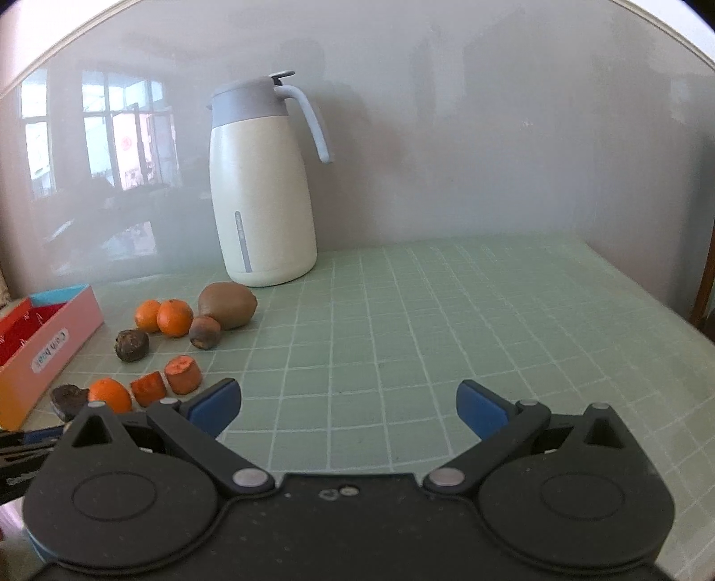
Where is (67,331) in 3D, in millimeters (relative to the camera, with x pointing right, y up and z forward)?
(-342, -33, 296)

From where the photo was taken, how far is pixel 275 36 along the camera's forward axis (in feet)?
1.234

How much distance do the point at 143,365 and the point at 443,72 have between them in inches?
21.82

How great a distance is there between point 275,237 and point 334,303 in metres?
0.113

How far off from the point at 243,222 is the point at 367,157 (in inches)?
8.48

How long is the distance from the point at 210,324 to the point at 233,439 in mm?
130

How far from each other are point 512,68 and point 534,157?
0.518 feet

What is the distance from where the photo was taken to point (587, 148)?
1.442 ft

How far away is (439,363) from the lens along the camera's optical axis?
26.1 centimetres

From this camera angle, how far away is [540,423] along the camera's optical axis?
2.87 inches

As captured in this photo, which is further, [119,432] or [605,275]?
[605,275]

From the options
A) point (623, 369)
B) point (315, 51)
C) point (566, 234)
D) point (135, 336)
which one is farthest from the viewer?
point (566, 234)

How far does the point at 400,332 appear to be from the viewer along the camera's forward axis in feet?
1.002

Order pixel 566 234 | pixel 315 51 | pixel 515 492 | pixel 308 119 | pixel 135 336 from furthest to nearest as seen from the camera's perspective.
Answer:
1. pixel 566 234
2. pixel 315 51
3. pixel 308 119
4. pixel 135 336
5. pixel 515 492

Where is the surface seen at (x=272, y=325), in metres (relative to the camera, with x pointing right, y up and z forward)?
(-0.079, -0.021, 0.337)

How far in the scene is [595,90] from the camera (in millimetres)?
385

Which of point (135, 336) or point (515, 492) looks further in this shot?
point (135, 336)

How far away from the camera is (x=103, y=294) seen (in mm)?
470

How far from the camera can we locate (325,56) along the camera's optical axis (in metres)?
0.395

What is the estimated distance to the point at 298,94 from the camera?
332mm

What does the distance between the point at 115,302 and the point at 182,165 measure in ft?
0.809

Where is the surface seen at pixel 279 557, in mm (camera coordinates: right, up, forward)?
(-10, -37, 38)

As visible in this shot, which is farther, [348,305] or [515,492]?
[348,305]
